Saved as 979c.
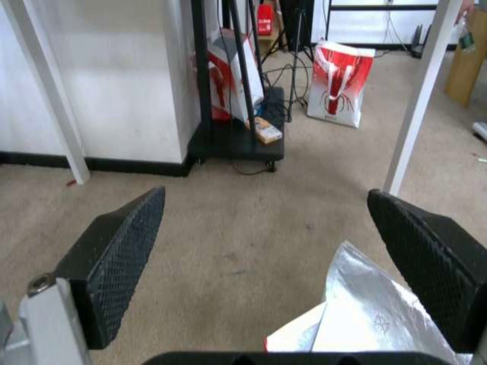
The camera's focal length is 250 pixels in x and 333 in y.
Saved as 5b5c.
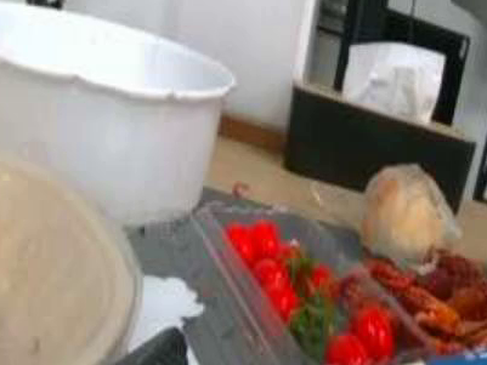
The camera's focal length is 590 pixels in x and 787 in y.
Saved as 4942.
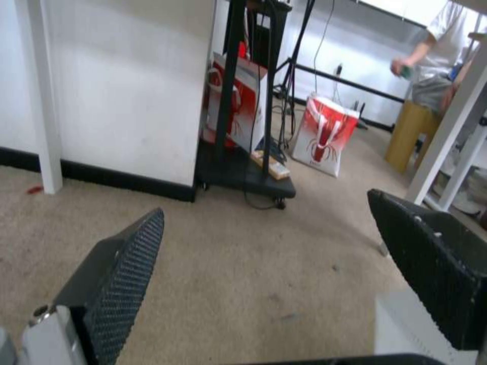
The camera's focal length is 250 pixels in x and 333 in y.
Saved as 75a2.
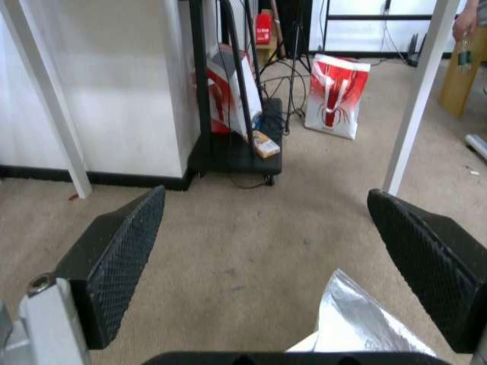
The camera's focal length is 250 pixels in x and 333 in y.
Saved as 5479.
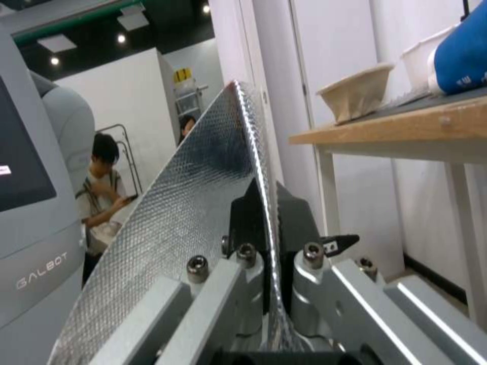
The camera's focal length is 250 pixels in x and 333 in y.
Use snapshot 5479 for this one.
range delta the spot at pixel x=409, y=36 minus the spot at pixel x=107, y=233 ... -18.8 inches
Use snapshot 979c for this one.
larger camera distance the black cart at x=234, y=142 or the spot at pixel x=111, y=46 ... the black cart at x=234, y=142
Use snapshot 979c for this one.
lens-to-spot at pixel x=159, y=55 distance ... 32.6 inches
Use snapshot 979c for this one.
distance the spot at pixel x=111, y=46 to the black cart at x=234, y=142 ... 20.5 inches
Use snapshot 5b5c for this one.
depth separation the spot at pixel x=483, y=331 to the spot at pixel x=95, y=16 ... 16.0 inches
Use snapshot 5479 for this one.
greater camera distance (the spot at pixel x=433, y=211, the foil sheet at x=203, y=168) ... the spot at pixel x=433, y=211
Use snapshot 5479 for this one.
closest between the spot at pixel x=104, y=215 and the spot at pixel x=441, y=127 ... the spot at pixel x=441, y=127
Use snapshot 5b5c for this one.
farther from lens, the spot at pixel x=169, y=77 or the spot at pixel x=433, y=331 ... the spot at pixel x=169, y=77
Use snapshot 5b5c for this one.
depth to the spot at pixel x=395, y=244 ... 19.4 inches
